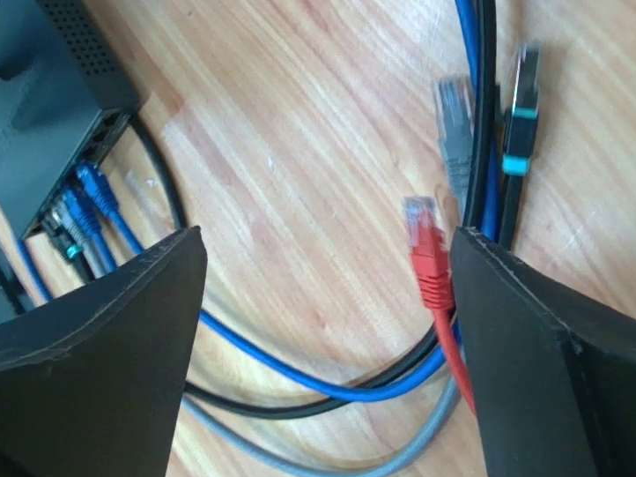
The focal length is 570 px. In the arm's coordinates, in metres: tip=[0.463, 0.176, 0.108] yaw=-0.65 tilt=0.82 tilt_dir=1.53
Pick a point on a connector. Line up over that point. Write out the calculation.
Connector: pixel (521, 135)
Going straight down, the gripper lands at: (446, 172)
Error right in the image ≈ 0.030 m
Error up in the image ≈ 0.019 m
Image right, in the arm's axes = (cos(yaw), sin(yaw)) = (cos(-0.65), sin(-0.65)) = (0.796, -0.605)
Image up, in the arm's axes = (-sin(yaw), cos(yaw)) = (0.605, 0.796)
Move = error right · image right + error up · image up = 0.030 · (0.796, -0.605) + 0.019 · (0.605, 0.796) = (0.035, -0.003) m
Target = tip + move = (0.463, 0.176) + (0.035, -0.003) = (0.498, 0.173) m
Distance to move = √(0.035² + (-0.003)²) = 0.035 m
Lined up to begin with (within 0.02 m)? 0.035 ≥ 0.02, so no
